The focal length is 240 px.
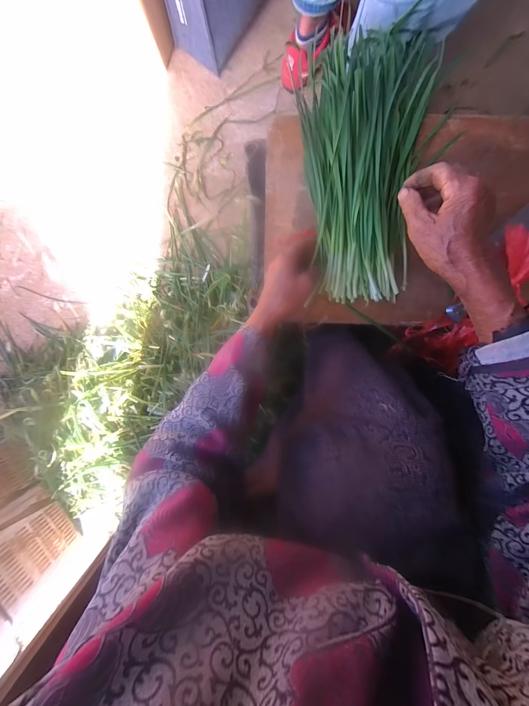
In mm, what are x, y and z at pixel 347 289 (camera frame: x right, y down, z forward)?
(136, -105, 399)

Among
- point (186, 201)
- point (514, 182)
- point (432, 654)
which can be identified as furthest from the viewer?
point (186, 201)

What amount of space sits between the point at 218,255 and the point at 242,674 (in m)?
0.76

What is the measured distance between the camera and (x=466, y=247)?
0.818 feet

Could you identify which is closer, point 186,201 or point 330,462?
point 330,462

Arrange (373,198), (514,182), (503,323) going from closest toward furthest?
(503,323) < (373,198) < (514,182)

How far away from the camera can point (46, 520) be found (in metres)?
0.73

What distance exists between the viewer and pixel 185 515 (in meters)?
0.23

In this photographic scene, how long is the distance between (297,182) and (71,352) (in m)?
0.76

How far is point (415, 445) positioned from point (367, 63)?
55.8 centimetres

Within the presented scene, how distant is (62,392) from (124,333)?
0.764 feet

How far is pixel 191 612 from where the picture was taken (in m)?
0.16

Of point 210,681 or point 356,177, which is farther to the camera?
point 356,177

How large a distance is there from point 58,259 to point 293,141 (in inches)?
30.76

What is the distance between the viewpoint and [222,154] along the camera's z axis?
0.71 metres

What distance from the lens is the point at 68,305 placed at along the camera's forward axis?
0.76 metres

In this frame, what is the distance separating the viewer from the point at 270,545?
23.1cm

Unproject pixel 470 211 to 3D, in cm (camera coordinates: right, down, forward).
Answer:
(20.4, -14.0, 24.1)

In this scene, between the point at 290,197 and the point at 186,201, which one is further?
the point at 186,201

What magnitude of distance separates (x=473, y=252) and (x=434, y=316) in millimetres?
204

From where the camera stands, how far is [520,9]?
66.8cm

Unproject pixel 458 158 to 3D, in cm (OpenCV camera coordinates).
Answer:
(32.6, -32.6, 40.8)

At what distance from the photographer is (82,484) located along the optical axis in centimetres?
65.7
